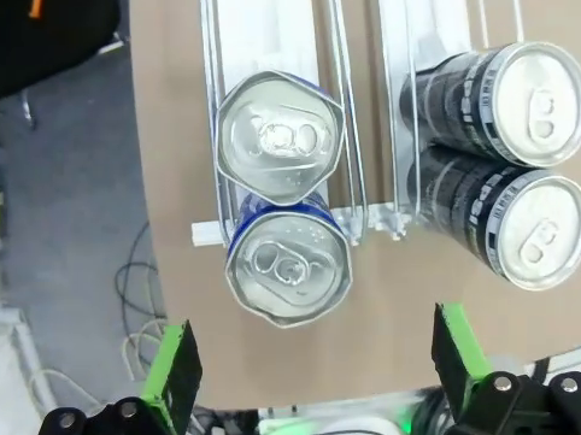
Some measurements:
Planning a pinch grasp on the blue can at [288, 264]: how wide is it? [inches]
2.0 in wide.
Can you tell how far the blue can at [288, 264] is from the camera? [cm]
Roughly 17.9 cm from the viewpoint.
